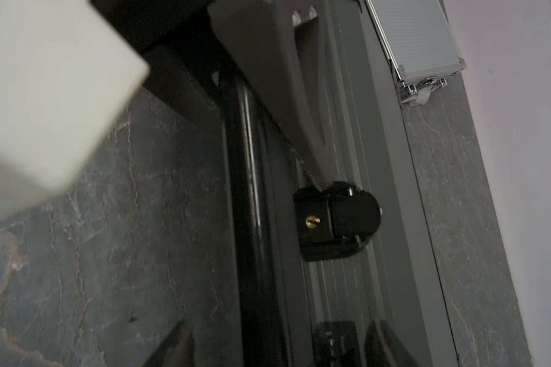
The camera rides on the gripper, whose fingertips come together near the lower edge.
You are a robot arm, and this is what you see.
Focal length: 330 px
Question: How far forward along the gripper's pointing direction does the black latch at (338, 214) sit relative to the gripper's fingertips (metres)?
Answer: 0.04

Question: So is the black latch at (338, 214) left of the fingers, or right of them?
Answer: right

